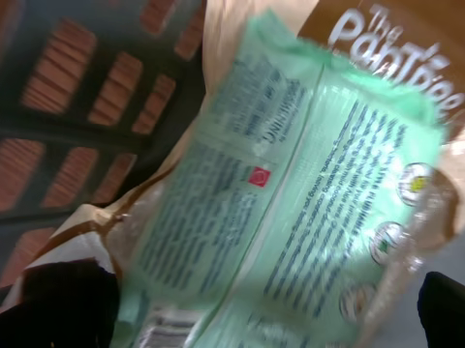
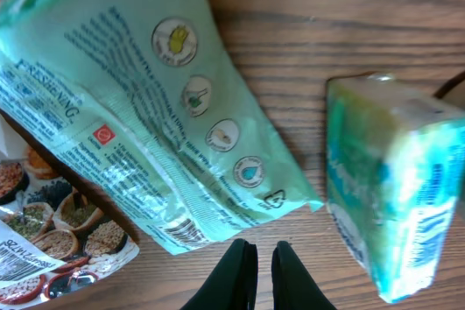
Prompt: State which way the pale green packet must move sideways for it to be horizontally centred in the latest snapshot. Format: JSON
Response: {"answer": "right"}

